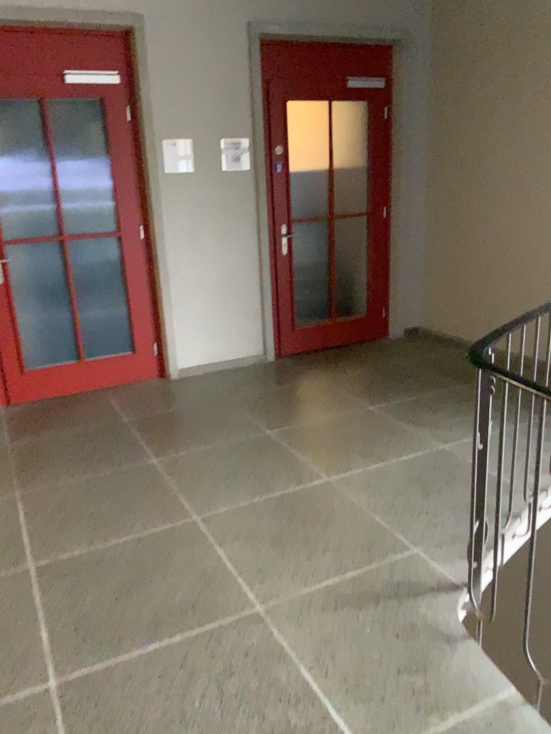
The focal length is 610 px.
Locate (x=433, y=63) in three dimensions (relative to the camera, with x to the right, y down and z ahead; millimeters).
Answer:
(1301, -2422, 4992)

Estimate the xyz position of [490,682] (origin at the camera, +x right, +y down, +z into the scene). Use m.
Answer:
(0.62, 0.93, 1.76)

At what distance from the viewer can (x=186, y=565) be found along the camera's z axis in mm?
2387

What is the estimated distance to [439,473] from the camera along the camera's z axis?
3.02 meters

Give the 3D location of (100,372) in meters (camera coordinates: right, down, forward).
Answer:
(-1.27, 0.10, 4.46)

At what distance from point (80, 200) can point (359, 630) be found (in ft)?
10.8

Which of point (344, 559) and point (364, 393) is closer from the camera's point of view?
point (344, 559)

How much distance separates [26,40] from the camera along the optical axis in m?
3.76

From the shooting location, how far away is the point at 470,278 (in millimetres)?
4820

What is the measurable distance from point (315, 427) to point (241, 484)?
30.4 inches

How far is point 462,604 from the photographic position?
2141 millimetres

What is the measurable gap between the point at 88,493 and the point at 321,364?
2316 mm

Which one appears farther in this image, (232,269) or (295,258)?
(295,258)

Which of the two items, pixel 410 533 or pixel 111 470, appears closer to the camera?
pixel 410 533

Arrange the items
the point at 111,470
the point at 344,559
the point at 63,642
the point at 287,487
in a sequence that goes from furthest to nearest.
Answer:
the point at 111,470, the point at 287,487, the point at 344,559, the point at 63,642

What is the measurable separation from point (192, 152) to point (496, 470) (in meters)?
3.38

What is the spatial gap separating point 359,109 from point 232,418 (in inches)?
109

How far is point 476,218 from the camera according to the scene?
4.71 metres

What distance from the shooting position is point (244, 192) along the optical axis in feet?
15.0

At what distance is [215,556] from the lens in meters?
2.43

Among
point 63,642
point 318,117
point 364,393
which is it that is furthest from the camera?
point 318,117

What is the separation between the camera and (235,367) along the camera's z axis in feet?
15.7

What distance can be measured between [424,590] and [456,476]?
906 mm
